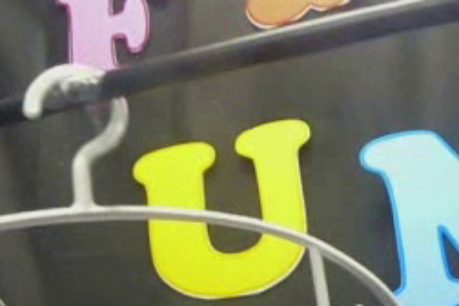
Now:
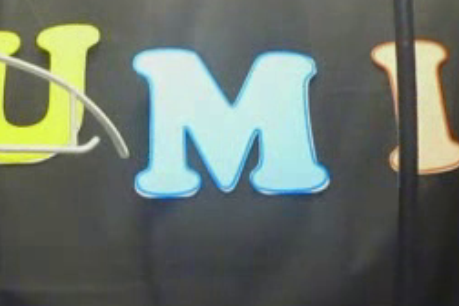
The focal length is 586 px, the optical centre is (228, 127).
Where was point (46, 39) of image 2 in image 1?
[246, 144]
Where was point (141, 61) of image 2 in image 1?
[369, 153]
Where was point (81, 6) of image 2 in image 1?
[279, 98]
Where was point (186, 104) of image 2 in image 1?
[435, 198]
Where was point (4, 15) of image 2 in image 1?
[188, 124]
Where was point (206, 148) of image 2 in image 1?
out of view
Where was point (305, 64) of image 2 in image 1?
out of view
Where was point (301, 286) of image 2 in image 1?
out of view
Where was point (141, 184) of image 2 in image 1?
out of view
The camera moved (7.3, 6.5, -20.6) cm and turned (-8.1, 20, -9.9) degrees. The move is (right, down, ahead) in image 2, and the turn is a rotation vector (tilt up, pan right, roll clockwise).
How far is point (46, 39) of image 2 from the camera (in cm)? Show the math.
Match in image 1: (246, 144)
Lens distortion: too large to triangulate
Estimated depth ≈ 111.6 cm
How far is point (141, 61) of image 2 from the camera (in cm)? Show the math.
Match in image 1: (369, 153)
Lens distortion: too large to triangulate
Estimated depth ≈ 110.1 cm
